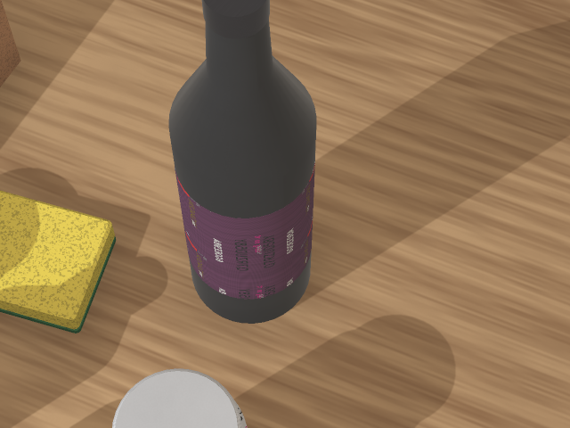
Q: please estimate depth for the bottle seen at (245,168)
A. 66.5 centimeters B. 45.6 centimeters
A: A.
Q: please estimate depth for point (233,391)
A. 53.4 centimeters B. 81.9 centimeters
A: B.
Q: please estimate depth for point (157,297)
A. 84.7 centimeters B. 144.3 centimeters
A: A.
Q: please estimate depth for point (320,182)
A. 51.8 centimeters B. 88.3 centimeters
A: B.
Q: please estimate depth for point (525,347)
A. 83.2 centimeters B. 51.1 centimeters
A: A.
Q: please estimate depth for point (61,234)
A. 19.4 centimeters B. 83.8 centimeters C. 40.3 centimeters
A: B.
